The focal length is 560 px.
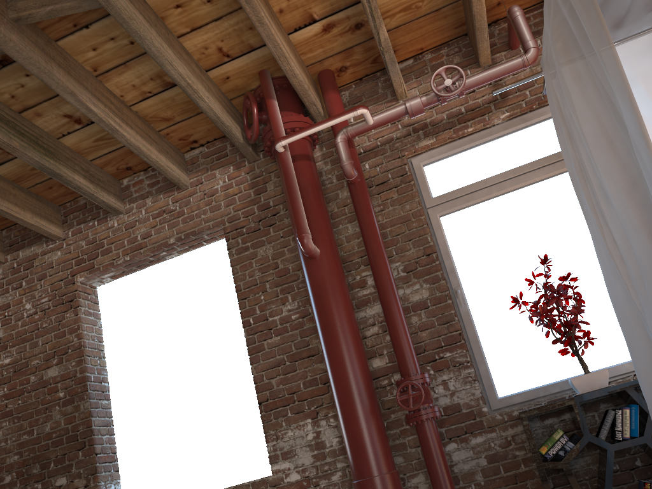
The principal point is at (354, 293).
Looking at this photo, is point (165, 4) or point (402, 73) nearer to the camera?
point (165, 4)

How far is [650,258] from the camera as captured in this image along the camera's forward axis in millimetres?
1682

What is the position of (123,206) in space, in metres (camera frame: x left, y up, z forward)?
(1.81, 0.68, 4.40)

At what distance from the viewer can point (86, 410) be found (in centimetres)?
409

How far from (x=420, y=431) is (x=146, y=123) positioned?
278cm

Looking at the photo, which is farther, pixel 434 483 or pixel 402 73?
pixel 402 73

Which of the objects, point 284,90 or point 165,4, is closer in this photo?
point 165,4

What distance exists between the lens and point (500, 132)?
148 inches

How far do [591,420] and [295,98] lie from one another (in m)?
2.79

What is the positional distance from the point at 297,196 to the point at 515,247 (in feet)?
4.63

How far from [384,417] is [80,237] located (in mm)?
2837

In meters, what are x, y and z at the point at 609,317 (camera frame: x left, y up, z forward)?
(-1.51, -0.14, 3.32)

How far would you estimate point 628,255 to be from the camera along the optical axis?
1.81m

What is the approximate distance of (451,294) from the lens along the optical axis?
3618 millimetres

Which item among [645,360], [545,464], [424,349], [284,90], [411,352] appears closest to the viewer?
[645,360]

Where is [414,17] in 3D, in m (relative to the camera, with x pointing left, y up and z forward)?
(-0.39, 1.78, 3.63)

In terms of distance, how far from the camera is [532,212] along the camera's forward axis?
3584 mm

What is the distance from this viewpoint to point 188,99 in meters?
3.82

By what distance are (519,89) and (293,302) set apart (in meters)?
2.06

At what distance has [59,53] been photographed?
3178mm

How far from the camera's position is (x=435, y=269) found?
3.59 metres

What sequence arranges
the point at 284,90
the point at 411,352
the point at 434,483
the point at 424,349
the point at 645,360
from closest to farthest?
the point at 645,360, the point at 434,483, the point at 411,352, the point at 424,349, the point at 284,90

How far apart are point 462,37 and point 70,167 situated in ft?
9.43
